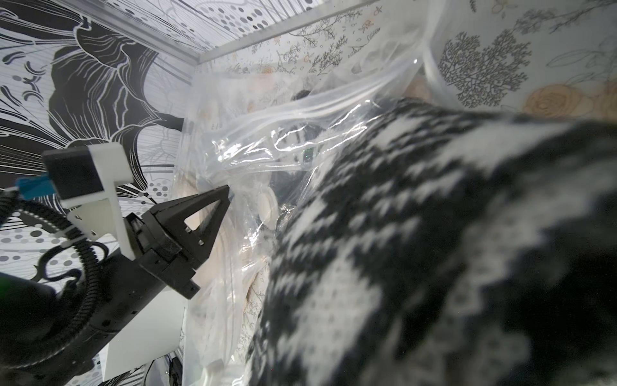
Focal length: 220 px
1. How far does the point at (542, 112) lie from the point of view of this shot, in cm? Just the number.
16.5
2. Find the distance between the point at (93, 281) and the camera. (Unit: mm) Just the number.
177
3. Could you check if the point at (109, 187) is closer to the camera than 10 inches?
yes
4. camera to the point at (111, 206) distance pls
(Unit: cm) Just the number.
17.6
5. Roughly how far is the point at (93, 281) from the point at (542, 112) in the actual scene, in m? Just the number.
0.378
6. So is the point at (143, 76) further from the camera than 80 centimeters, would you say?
no
